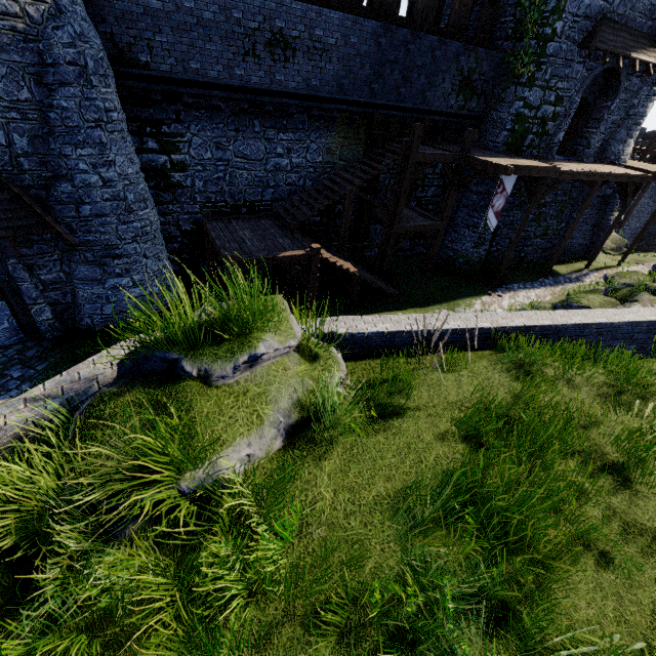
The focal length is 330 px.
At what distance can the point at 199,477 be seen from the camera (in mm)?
3031

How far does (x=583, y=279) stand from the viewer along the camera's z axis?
1998 cm

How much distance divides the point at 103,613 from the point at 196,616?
69cm

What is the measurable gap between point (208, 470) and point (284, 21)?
1476 centimetres

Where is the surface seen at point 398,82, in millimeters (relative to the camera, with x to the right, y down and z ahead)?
(3091, -10806, 14438)

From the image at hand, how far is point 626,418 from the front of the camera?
190 inches

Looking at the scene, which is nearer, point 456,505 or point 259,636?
point 259,636

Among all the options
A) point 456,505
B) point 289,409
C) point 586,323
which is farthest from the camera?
point 586,323

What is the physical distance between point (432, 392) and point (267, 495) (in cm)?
281

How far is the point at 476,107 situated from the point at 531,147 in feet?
11.8

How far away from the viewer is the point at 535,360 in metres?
5.63

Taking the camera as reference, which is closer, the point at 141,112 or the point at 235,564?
the point at 235,564

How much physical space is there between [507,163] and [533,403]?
12.8 m

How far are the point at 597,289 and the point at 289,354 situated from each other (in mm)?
17501

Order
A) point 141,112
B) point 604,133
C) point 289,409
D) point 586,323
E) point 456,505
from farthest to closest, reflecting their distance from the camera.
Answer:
point 604,133 > point 141,112 > point 586,323 > point 289,409 > point 456,505

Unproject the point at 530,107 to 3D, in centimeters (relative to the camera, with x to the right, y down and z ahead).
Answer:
(976, -1065, 1582)

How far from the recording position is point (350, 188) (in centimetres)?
1312

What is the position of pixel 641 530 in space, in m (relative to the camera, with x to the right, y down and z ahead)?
(3.29, 2.13, 3.45)

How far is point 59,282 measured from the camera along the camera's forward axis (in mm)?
11172

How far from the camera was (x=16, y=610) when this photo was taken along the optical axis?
95.5 inches

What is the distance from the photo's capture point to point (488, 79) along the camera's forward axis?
16.4m

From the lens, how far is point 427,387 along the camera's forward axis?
16.1ft

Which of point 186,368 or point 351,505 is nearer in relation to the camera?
point 351,505
